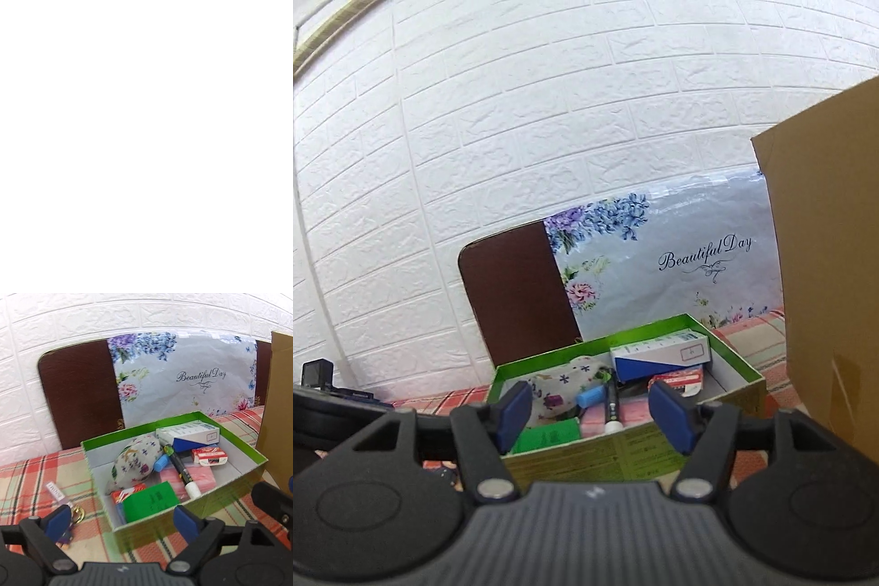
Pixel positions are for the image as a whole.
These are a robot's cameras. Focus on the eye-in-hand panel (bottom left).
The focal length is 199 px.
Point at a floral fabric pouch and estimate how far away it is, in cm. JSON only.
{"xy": [135, 460], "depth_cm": 28.4}
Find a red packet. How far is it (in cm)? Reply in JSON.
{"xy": [210, 455], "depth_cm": 32.5}
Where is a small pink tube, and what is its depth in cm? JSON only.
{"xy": [57, 493], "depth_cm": 35.1}
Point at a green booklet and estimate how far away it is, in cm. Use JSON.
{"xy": [150, 500], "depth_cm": 26.6}
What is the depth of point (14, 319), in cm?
30.1
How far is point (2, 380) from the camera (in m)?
0.374
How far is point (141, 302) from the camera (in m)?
0.348
